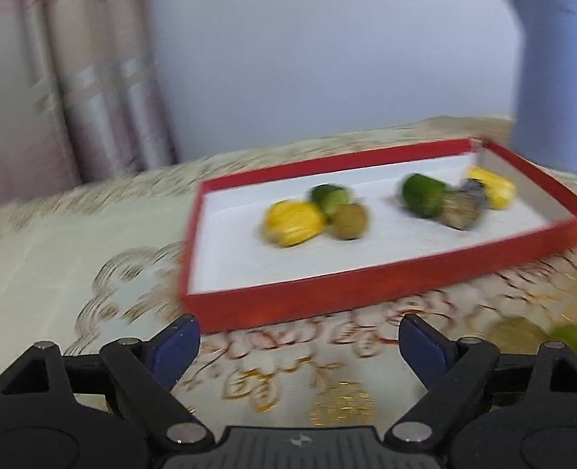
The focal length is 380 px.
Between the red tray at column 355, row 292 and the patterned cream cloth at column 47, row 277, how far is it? 291 millimetres.
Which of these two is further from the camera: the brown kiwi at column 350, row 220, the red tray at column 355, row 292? The brown kiwi.
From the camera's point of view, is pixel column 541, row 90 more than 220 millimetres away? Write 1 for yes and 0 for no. 1
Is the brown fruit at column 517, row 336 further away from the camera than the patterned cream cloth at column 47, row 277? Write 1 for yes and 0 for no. 0
